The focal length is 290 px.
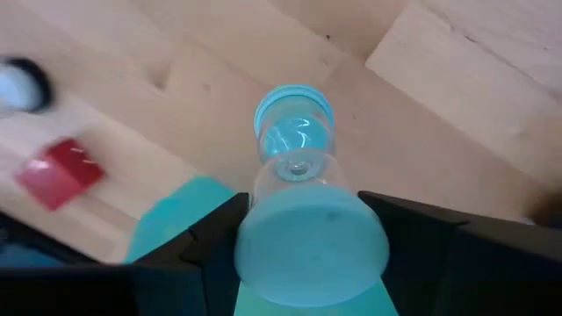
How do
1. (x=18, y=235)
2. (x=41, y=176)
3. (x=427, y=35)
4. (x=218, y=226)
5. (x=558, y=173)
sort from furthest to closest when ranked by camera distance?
(x=18, y=235)
(x=41, y=176)
(x=558, y=173)
(x=427, y=35)
(x=218, y=226)

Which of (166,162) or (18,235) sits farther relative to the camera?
(18,235)

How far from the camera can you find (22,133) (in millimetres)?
258

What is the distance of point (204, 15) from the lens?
0.618 feet

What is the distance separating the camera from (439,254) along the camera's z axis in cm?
6.1

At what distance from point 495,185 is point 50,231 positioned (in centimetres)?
43.1

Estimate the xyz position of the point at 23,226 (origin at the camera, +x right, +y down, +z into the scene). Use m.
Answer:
(-0.285, 0.078, 0.314)

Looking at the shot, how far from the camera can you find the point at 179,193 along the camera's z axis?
256mm

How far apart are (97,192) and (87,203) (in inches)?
0.88

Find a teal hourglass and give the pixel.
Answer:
(297,167)

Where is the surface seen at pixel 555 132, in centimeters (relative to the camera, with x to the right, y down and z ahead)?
(18.2, -1.6, 18.7)

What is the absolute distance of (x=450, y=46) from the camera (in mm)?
174

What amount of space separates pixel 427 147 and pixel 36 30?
0.988 ft

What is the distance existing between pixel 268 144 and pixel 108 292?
0.322 feet

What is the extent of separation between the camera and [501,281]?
0.046 meters

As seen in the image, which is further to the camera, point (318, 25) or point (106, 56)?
point (106, 56)

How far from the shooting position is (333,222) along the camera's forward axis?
0.248 feet

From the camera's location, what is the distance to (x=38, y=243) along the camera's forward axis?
12.57 inches
